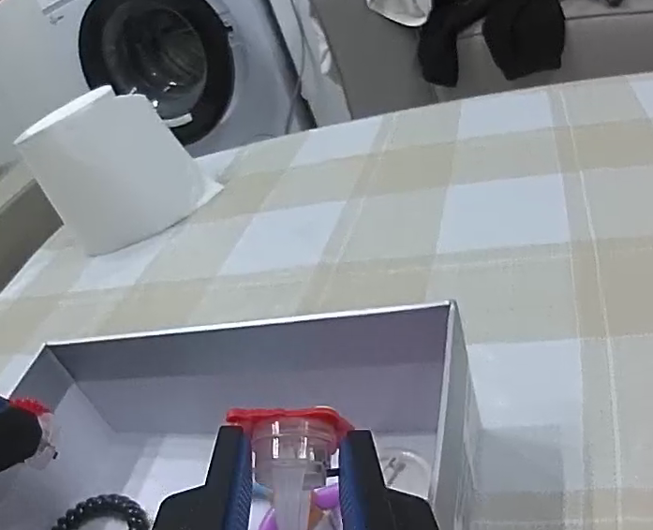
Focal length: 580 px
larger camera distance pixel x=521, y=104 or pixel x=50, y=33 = pixel x=50, y=33
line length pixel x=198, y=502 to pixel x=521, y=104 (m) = 0.434
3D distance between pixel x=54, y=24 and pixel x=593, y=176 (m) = 1.512
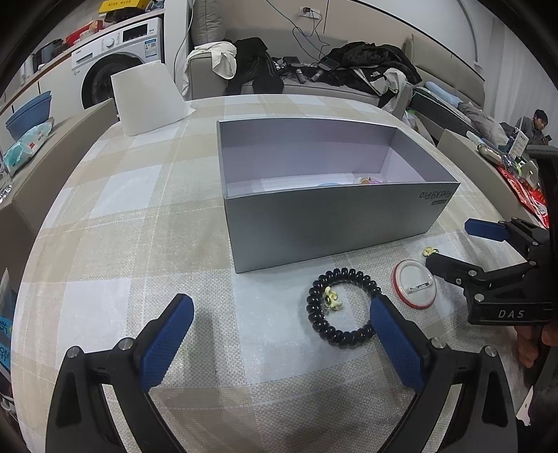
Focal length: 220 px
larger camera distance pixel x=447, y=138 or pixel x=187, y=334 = pixel x=447, y=138
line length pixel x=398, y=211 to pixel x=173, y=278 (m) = 0.160
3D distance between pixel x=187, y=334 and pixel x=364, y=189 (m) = 0.128
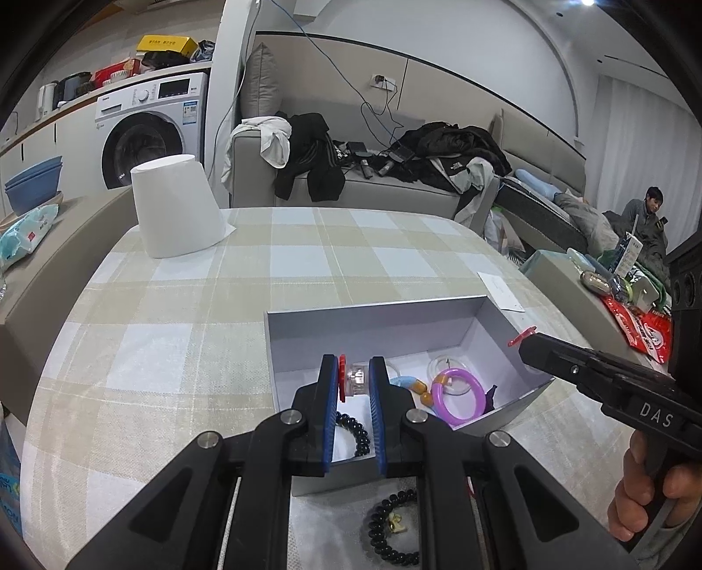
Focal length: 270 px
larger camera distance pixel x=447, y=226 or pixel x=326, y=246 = pixel x=447, y=226
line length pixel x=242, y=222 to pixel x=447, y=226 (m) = 0.403
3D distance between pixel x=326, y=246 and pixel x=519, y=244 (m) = 1.734
